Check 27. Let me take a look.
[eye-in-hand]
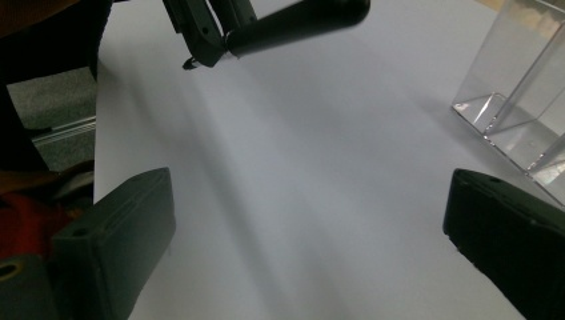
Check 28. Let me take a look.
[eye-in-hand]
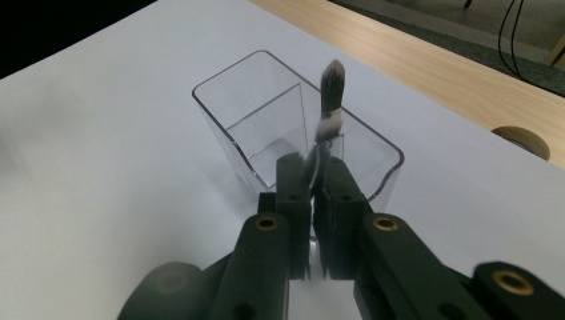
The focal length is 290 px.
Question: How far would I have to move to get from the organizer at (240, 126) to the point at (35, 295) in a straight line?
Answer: approx 22 centimeters

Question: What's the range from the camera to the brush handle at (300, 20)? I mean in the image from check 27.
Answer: Maybe 9 centimeters.

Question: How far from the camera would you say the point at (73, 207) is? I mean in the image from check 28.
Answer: The depth is 28 centimeters.

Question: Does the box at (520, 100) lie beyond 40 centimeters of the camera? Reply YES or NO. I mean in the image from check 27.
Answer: NO.

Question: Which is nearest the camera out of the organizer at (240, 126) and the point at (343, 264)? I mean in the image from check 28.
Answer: Closer: the point at (343, 264)

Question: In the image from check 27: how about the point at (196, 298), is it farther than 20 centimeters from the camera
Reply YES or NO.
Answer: NO.

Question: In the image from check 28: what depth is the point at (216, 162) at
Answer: Maybe 28 centimeters.

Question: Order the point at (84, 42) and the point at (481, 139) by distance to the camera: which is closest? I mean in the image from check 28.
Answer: the point at (481, 139)

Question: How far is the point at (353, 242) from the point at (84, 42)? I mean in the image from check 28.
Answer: Roughly 54 centimeters in a straight line.

